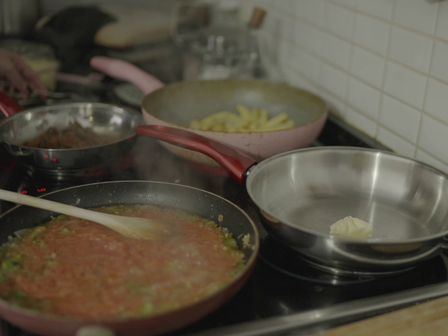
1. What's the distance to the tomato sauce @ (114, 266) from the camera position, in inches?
Approx. 30.8 in
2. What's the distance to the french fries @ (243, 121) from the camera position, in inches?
Approx. 42.7 in
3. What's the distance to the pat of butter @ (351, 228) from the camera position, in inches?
Approx. 31.7 in
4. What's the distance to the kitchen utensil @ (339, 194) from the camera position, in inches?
Approx. 37.0 in
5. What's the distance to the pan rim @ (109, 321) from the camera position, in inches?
Approx. 26.4 in
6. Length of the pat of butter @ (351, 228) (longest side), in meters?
Approx. 0.043 m
